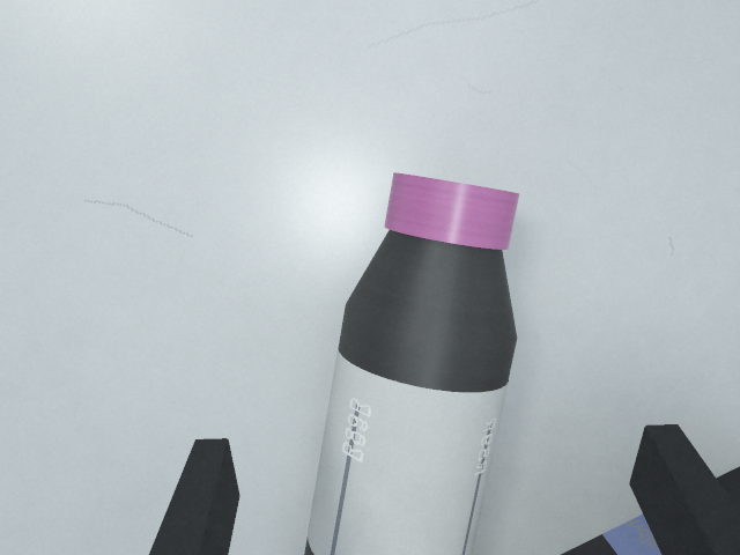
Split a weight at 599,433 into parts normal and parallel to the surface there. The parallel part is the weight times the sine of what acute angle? 0°
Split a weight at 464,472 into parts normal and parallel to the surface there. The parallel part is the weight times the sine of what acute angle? 29°
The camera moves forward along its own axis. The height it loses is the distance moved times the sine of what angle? 79°
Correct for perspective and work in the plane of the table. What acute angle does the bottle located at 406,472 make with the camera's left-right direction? 80°
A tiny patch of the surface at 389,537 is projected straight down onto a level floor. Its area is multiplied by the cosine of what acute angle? 13°
